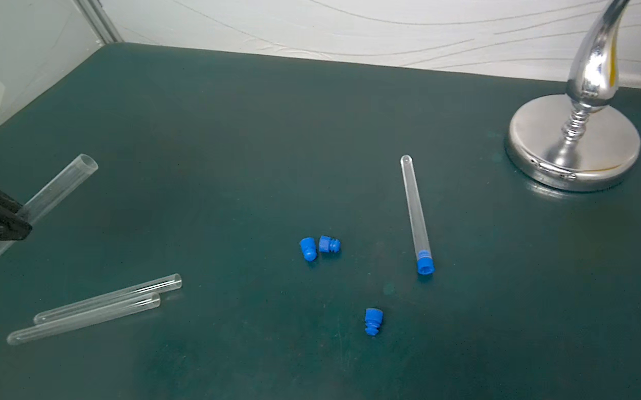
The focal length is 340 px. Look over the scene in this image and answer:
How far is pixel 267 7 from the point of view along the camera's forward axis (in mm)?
640

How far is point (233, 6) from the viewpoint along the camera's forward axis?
66.8 cm

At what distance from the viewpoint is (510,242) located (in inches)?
13.42

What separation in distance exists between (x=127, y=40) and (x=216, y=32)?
0.839ft

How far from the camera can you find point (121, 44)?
0.812 metres

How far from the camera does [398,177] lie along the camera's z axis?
427 mm

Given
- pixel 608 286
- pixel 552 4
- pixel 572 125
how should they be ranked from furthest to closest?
pixel 552 4 > pixel 572 125 > pixel 608 286

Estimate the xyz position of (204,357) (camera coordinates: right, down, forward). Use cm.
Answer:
(-10.8, 14.0, 32.7)

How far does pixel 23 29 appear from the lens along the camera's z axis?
0.716 meters

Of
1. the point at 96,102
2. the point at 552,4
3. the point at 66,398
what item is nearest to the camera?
the point at 66,398

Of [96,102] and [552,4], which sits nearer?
[552,4]

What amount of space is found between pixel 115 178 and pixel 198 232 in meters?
0.183

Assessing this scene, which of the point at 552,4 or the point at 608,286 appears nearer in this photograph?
the point at 608,286

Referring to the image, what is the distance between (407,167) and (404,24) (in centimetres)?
25.1

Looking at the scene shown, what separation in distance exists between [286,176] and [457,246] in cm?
23.2

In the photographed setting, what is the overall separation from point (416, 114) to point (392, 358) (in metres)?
0.334

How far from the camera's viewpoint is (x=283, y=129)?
20.82 inches

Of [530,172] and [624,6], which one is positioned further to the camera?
[530,172]

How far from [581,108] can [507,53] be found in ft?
0.596

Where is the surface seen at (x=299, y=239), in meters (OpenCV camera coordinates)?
(-0.021, 0.042, 0.394)

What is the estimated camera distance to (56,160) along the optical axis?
0.576m

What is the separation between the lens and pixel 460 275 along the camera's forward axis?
328mm

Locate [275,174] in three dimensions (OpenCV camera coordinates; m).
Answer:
(-0.057, -0.031, 0.471)
